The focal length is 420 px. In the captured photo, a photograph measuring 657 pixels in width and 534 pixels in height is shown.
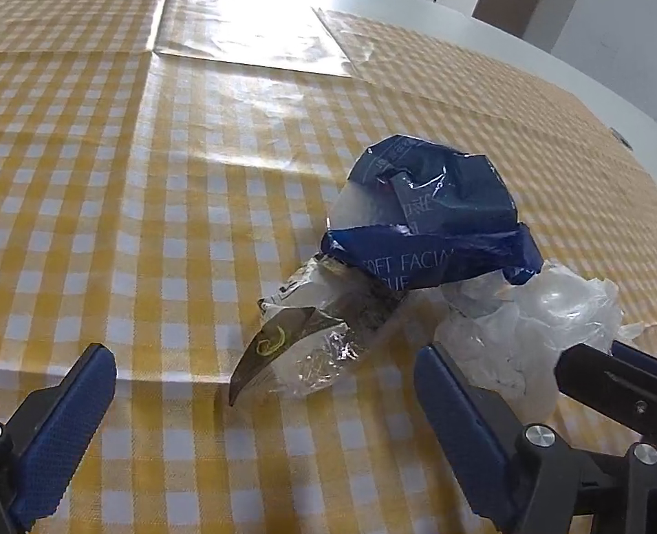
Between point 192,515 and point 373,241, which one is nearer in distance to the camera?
point 192,515

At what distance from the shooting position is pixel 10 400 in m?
0.114

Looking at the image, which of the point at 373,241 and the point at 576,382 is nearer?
the point at 576,382

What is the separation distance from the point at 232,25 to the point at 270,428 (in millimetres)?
396

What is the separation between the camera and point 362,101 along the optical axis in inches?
13.45

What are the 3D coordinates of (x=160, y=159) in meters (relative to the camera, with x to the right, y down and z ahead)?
(-0.092, -0.060, 0.216)

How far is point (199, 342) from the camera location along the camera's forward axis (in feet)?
0.519

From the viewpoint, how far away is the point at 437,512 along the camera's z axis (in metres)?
0.144

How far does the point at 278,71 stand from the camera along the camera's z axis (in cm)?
33.4

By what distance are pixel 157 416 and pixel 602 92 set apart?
55.32 inches

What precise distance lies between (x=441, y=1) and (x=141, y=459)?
9.244 feet

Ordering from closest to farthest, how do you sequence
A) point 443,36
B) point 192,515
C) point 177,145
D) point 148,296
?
1. point 192,515
2. point 148,296
3. point 177,145
4. point 443,36

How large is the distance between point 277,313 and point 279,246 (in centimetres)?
6.4

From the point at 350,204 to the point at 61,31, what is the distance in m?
0.326

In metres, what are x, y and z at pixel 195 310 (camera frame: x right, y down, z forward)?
(-0.054, 0.018, 0.167)

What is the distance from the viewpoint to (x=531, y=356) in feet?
0.454

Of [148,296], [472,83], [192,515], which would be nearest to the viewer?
[192,515]

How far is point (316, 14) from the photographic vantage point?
487mm

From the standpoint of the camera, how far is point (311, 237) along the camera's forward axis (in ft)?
0.708

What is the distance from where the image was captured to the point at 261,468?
13.5 centimetres

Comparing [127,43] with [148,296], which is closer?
[148,296]

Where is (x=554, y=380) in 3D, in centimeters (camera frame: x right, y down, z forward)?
(8.1, 4.0, 13.1)

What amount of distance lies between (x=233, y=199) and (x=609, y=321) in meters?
0.198
